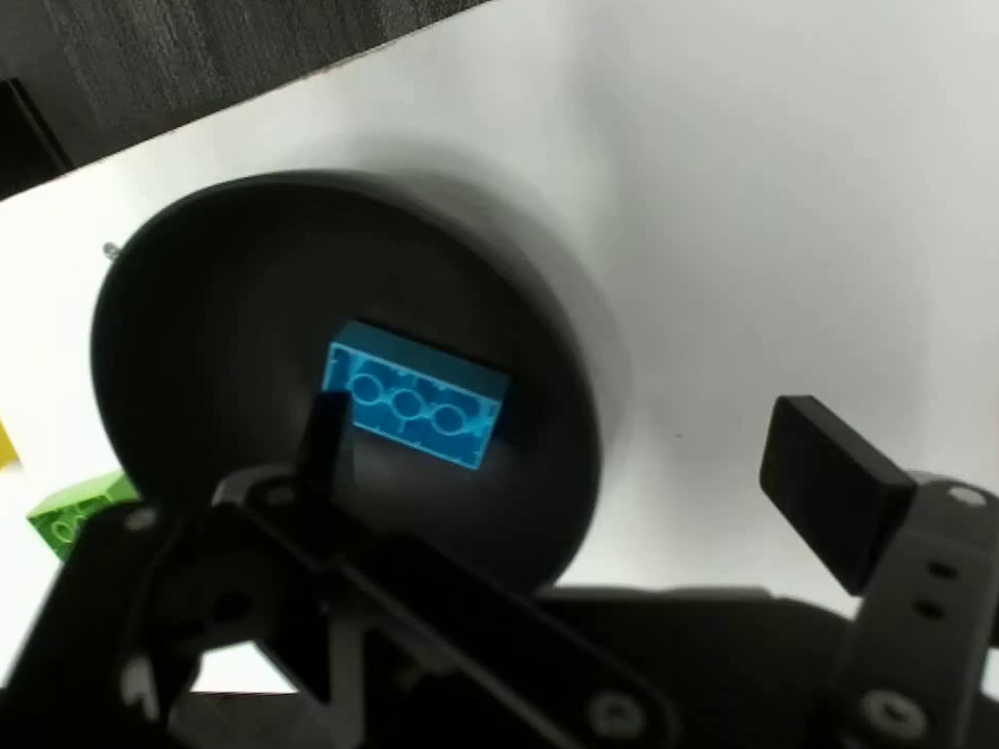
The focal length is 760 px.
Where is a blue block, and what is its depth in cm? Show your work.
Pixel: (429, 396)
Edges: (328, 363), (494, 424)
Span in pixels = sqrt((494 - 328)**2 + (424 - 363)**2) = 177 px
True span ~ 6.3 cm
Depth = focal length * true span / span in pixels = 760 * 6.3 / 177 = 27.1 cm
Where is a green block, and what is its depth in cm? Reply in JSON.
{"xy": [59, 516], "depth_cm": 38.6}
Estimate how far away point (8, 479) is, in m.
0.41
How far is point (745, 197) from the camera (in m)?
0.23
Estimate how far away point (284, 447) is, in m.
0.32
